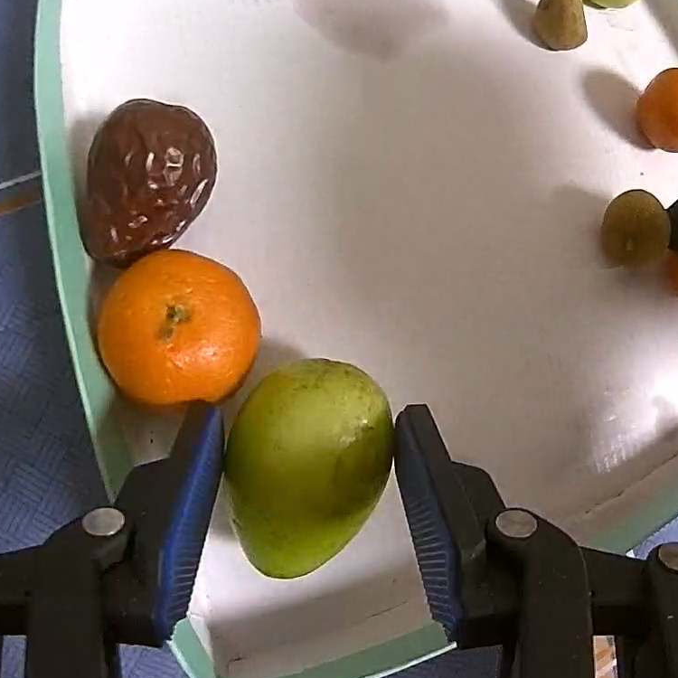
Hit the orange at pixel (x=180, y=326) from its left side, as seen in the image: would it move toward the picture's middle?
yes

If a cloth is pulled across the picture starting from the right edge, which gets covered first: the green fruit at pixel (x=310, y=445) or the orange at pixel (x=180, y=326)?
the green fruit

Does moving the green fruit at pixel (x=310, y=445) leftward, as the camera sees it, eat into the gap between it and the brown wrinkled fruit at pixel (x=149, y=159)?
yes

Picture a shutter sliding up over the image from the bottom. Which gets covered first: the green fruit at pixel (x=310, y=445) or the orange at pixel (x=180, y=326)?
the green fruit

